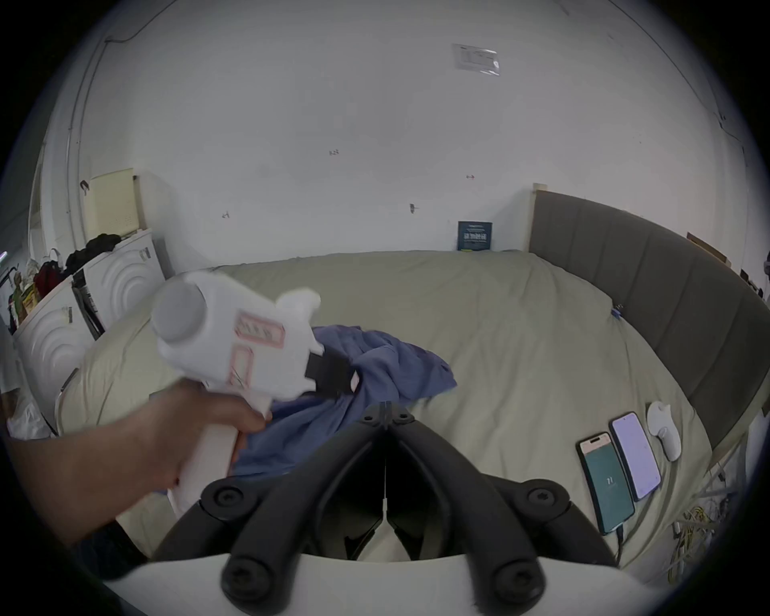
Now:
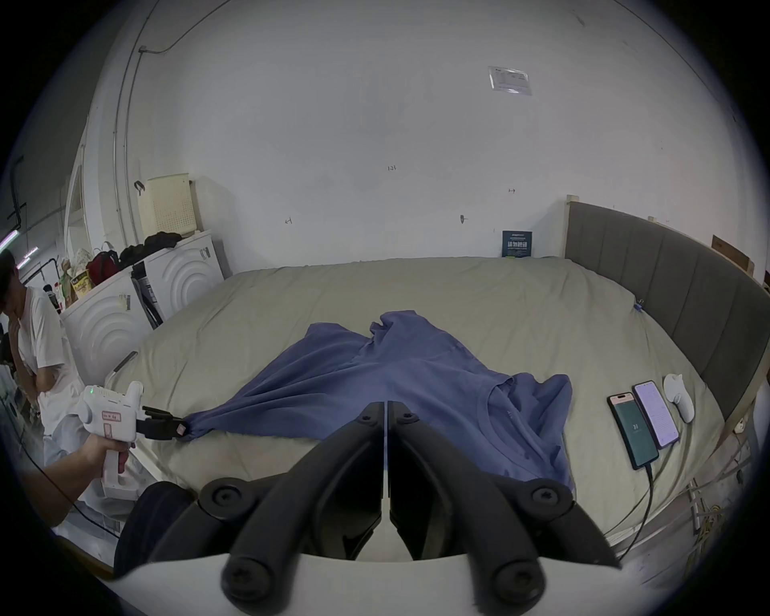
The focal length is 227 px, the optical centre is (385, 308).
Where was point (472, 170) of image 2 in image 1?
[425, 154]
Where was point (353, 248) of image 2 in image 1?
[292, 243]
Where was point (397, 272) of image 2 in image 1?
[333, 270]
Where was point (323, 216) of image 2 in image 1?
[261, 209]
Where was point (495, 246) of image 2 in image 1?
[450, 238]
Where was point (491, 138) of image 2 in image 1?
[448, 119]
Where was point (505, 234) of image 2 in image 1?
[462, 224]
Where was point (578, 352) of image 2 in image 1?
[543, 377]
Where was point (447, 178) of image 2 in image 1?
[396, 163]
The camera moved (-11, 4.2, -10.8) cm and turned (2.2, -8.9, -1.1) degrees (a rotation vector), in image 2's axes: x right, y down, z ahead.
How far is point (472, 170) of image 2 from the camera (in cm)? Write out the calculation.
Match in image 1: (425, 154)
Lens distortion: too large to triangulate
Depth ~ 93.6 cm
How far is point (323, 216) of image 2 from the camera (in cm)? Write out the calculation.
Match in image 1: (261, 209)
Lens distortion: too large to triangulate
Depth ~ 116.9 cm
